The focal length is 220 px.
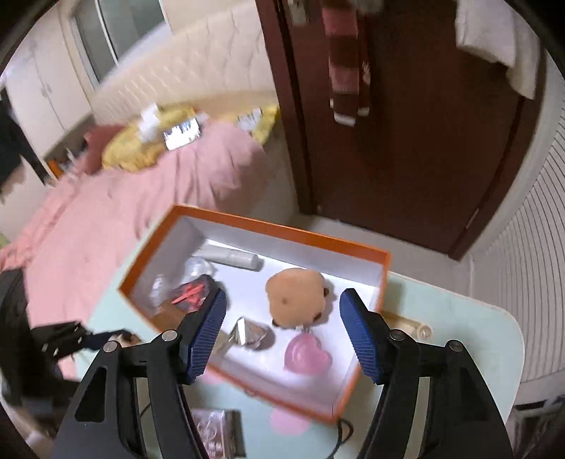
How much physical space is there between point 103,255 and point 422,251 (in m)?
1.156

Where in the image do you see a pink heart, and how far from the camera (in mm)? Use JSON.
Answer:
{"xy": [307, 355], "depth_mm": 161}

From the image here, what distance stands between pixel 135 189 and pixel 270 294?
690 mm

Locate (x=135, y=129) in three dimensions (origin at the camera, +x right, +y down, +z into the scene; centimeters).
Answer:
(-73.1, -53.6, 80.6)

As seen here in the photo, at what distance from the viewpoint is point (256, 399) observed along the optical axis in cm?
15.5

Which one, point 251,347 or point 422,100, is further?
point 422,100

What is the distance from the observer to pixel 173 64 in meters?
0.592

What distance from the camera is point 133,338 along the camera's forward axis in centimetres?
16.8

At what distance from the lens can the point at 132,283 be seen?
203mm

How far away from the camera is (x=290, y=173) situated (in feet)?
2.862

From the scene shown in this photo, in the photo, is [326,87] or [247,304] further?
[326,87]

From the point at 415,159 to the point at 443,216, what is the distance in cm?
26.0

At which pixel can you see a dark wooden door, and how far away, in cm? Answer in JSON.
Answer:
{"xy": [406, 141], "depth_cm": 51.5}

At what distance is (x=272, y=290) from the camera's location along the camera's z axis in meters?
0.184

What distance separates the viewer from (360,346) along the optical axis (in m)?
0.080

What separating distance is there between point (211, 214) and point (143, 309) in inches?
5.62

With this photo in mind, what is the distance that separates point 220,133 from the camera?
61.3 centimetres

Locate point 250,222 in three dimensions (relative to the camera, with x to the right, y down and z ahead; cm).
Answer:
(-2.8, -1.3, 19.2)

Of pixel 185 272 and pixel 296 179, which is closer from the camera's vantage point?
pixel 185 272

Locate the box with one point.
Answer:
(383, 268)
